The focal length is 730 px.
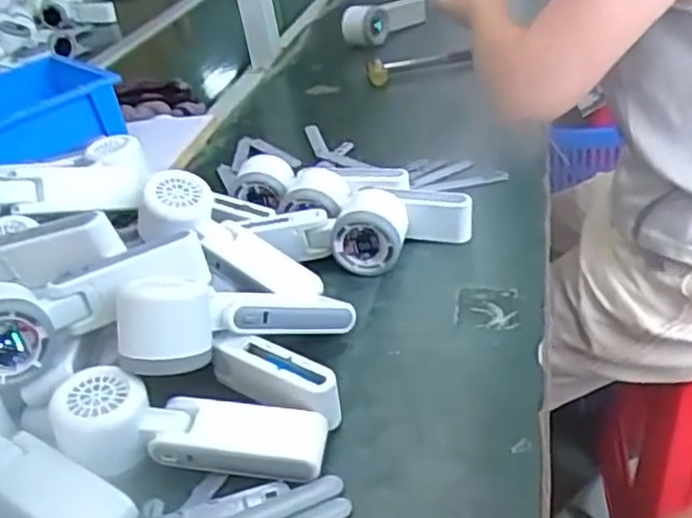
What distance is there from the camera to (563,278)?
90.8 cm

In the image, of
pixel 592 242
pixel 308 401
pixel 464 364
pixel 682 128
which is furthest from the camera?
pixel 592 242

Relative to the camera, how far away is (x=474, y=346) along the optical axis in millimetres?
519

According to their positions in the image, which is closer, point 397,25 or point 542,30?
point 542,30

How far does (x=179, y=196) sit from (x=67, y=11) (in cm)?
116.2

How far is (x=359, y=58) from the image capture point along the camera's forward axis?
1111 millimetres

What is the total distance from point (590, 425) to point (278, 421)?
0.973m

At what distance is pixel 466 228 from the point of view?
63.1 centimetres

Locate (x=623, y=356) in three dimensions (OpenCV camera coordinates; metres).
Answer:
(0.316, 0.111, 0.837)

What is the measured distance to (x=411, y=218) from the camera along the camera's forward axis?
0.634 metres

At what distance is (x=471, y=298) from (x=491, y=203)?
0.496 feet

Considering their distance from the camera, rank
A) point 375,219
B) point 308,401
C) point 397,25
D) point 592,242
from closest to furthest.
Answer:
point 308,401 → point 375,219 → point 592,242 → point 397,25

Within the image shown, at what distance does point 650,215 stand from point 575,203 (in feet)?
0.942

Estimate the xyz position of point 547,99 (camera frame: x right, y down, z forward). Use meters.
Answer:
(0.182, -0.144, 0.663)

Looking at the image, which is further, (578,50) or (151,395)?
(578,50)

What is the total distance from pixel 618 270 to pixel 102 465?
1.998 feet

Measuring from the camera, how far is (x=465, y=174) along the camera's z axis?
73.3 centimetres

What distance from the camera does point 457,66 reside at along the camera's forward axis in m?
1.000

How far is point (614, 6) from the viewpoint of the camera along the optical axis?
62.6 centimetres

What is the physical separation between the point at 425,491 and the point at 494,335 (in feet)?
0.466

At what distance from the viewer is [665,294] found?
79.5 cm

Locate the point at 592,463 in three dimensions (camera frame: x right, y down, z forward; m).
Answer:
(0.427, 0.354, 1.271)

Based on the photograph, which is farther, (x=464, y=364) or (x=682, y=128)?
(x=682, y=128)
